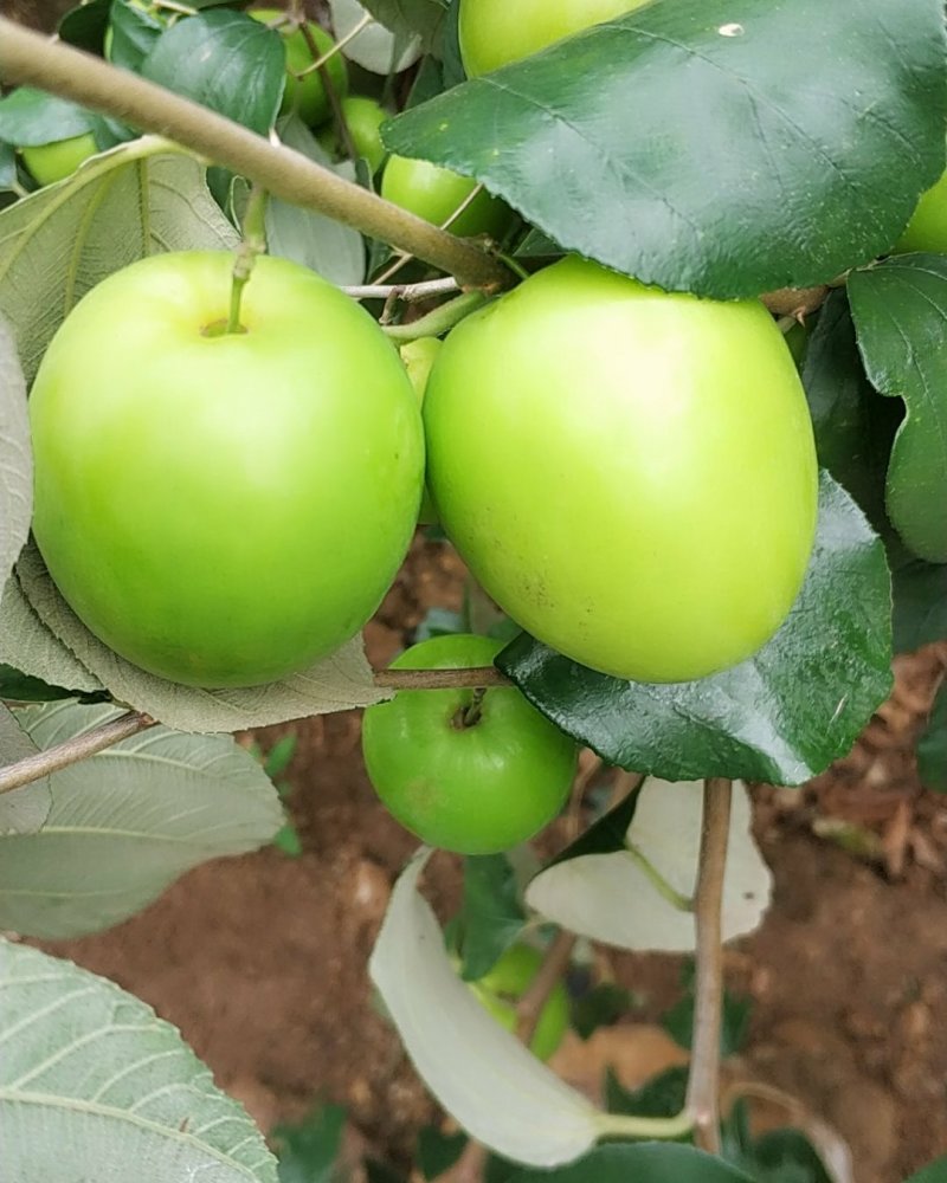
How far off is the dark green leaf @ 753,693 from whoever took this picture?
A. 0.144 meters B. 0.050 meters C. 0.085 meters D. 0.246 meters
D.
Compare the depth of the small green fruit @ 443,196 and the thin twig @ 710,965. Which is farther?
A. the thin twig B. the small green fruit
A.
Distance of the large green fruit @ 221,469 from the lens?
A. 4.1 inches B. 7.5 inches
B.
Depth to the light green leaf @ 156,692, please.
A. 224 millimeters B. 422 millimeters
A.
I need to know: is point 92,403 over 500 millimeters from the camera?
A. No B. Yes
A.
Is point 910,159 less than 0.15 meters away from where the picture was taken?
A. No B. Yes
A.
